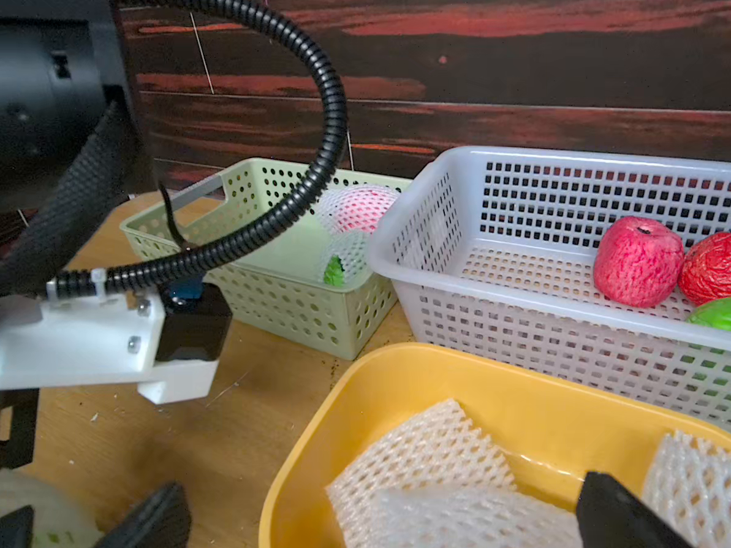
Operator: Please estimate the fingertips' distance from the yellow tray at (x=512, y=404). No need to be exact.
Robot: About 0.21 meters straight-line.
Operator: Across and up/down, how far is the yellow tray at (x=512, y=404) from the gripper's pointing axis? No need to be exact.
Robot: You'd move 0.09 meters right and 0.12 meters down.
